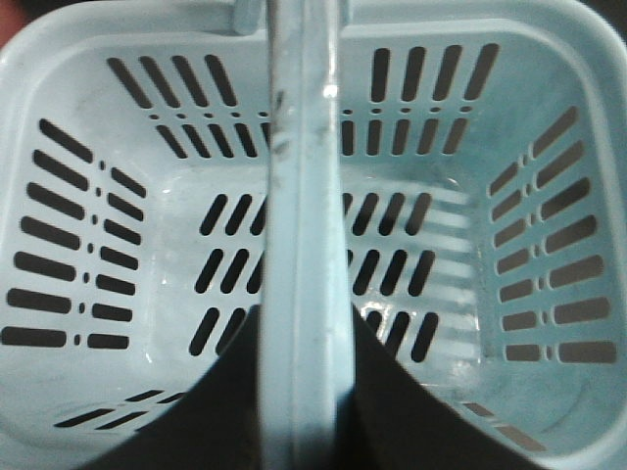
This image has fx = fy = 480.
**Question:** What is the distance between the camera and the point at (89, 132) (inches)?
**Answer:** 10.8 inches

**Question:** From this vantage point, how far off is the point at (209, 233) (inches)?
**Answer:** 13.6 inches

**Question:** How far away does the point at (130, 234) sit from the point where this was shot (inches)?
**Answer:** 12.9 inches

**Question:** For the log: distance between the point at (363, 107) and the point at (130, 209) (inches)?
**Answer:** 6.6 inches

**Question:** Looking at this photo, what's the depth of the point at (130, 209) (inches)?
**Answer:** 12.8 inches

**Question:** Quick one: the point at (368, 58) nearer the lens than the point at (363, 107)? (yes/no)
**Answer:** yes

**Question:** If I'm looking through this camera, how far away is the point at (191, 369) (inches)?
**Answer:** 12.6 inches

